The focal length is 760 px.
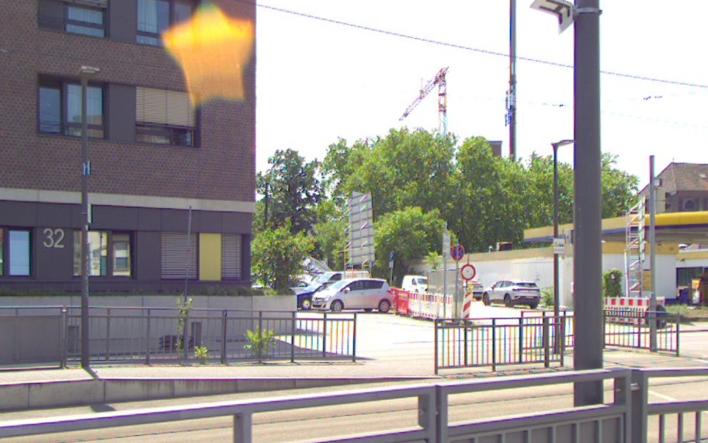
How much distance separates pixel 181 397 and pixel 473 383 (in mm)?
4549

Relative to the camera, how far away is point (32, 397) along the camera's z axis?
955cm

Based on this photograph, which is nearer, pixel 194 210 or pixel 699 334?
pixel 699 334

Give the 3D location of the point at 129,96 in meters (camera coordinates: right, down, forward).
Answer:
(-6.78, -3.60, 22.68)

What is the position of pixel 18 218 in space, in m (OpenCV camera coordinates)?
(-9.38, -0.09, 20.60)

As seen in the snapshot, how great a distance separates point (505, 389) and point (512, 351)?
17.4ft

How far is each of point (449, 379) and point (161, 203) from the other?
1338 centimetres

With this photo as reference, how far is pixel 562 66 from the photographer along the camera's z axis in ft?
10.4

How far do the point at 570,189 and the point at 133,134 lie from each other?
2130 centimetres

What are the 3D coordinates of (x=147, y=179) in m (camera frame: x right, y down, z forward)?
(-6.25, -1.20, 22.61)

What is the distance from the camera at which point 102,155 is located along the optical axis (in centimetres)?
2188

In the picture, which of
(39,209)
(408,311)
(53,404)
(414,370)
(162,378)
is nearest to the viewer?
(53,404)

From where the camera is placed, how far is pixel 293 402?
9747 millimetres

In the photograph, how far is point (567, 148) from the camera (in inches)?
122

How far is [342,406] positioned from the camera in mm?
9476

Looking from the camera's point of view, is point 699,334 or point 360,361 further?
point 699,334

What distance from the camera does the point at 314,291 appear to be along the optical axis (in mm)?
35789

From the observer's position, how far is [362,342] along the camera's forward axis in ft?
63.1

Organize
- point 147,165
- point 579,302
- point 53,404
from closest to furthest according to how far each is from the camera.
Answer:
point 579,302 < point 53,404 < point 147,165

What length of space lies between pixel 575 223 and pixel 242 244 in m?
21.8

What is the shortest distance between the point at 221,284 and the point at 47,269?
5.03 meters

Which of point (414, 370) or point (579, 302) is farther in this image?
point (414, 370)

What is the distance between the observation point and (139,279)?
73.2 ft
